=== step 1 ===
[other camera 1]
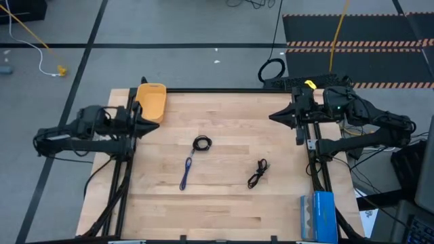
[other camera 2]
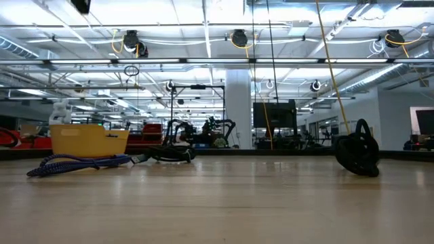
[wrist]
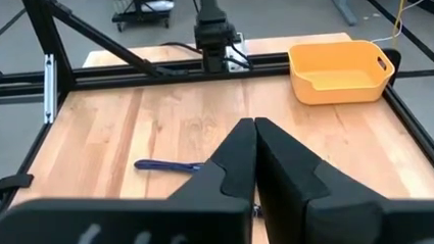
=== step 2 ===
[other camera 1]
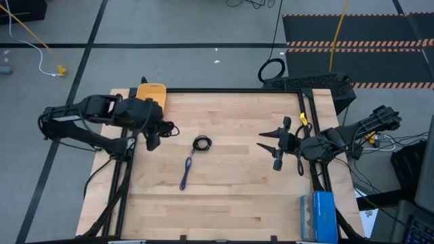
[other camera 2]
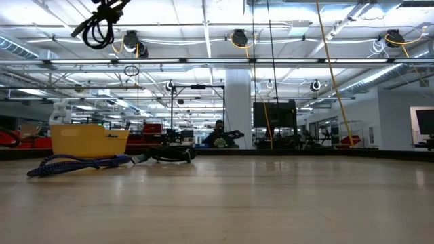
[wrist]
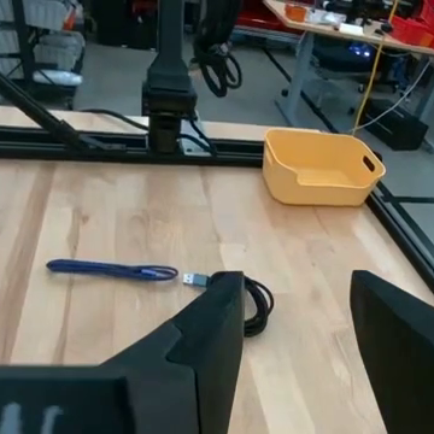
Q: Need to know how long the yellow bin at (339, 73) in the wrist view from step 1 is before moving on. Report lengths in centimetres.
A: about 20.8 centimeters
